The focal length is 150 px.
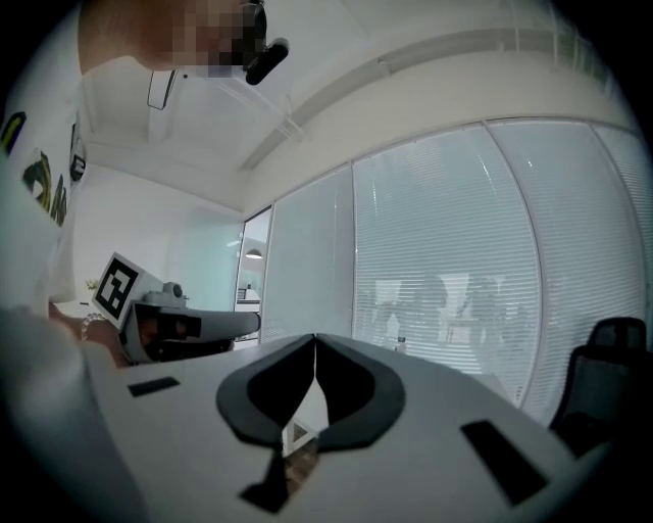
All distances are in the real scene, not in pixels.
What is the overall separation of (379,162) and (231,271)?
249.4 cm

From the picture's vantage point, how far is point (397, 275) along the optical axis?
0.90 metres

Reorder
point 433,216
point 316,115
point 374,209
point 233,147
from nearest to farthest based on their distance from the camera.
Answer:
1. point 433,216
2. point 374,209
3. point 316,115
4. point 233,147

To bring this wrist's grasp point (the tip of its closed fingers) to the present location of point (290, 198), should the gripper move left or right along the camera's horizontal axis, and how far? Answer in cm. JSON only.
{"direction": "left", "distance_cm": 41.3}

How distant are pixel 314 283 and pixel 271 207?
124.2cm

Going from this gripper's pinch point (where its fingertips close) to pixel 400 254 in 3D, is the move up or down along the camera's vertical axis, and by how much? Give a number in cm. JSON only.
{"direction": "up", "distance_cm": 8.0}

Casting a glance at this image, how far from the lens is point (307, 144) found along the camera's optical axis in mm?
1680

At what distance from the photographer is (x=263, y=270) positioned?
1757mm

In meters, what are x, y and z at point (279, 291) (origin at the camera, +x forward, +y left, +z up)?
(1.551, 0.494, -0.338)

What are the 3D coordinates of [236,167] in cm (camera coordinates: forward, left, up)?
(244.7, 172.5, 176.5)

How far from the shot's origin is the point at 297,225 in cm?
153.9

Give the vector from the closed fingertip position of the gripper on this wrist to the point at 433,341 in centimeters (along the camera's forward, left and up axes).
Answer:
(59.4, -60.3, -40.7)

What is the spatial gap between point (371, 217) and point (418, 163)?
0.51 m

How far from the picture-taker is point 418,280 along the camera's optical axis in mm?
811

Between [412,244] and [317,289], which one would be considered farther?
[317,289]

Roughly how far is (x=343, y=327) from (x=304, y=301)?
1.403 feet

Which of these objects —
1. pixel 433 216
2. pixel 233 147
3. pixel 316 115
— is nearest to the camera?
pixel 433 216

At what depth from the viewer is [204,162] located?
2.04 metres

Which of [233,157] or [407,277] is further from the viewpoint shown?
[233,157]

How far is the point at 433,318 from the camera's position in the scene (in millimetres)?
727

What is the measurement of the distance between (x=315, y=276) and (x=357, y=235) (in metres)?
0.48

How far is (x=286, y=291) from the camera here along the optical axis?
1488 mm

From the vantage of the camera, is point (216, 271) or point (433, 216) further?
point (216, 271)

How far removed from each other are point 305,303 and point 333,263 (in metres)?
0.44

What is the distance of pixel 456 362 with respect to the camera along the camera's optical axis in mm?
590

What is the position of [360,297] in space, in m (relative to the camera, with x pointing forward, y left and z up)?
(1.023, -0.234, -0.263)

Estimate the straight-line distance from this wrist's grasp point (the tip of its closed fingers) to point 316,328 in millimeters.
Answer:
1201
